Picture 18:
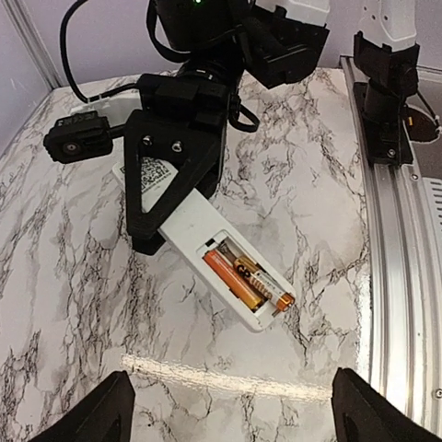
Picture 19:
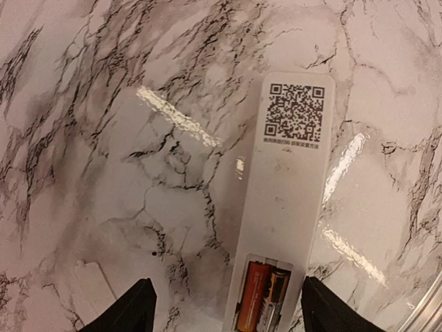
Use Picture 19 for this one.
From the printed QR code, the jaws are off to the left as seen in the photo.
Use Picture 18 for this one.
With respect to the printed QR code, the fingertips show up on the right side of the frame.
